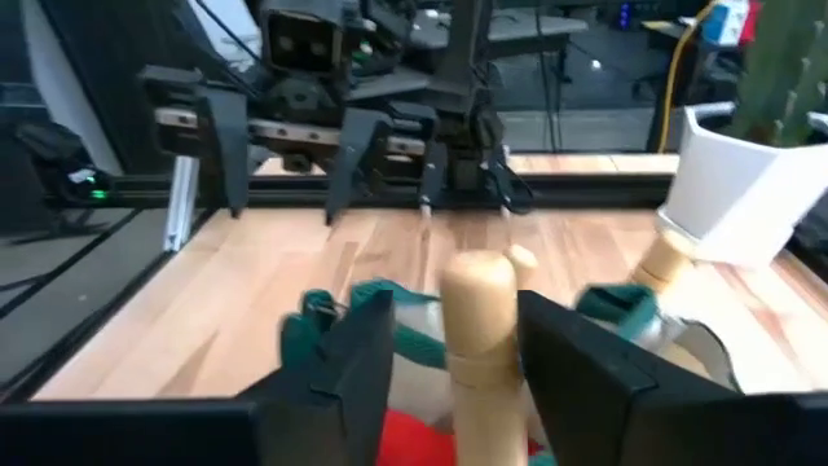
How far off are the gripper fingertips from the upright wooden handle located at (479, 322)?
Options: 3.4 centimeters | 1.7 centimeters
1.7 centimeters

